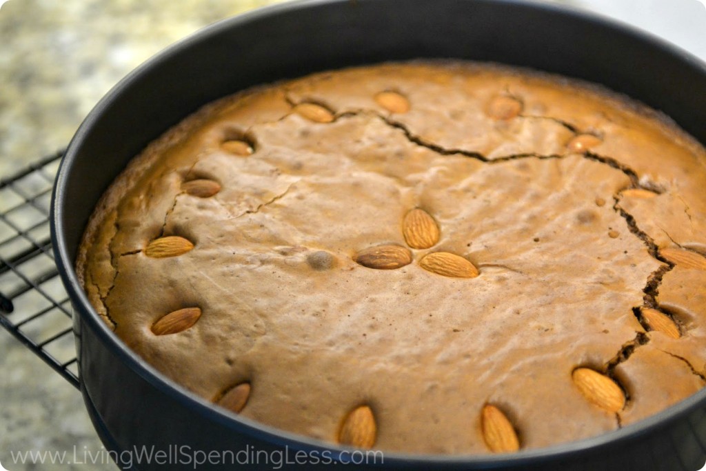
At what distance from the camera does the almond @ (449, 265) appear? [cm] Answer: 48.2
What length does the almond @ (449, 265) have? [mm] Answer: 22
